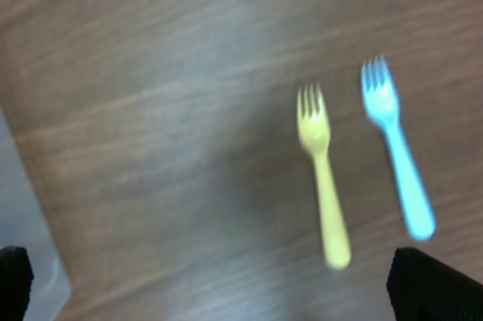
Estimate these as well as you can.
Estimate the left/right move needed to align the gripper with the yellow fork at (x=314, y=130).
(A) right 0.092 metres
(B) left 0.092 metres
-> A
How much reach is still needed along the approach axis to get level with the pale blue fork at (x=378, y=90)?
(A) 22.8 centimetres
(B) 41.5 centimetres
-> A
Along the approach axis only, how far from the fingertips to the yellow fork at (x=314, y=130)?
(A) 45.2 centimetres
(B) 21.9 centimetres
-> B
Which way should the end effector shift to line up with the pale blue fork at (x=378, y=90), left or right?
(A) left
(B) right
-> B
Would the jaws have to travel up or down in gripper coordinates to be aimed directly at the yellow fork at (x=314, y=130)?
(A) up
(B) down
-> B
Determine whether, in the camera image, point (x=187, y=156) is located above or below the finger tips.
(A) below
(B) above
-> B
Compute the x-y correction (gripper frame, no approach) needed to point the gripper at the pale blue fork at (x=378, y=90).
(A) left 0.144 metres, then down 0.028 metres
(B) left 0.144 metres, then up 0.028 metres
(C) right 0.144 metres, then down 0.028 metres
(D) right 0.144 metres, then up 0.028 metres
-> C
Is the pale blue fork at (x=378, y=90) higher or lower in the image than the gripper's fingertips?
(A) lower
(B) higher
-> B
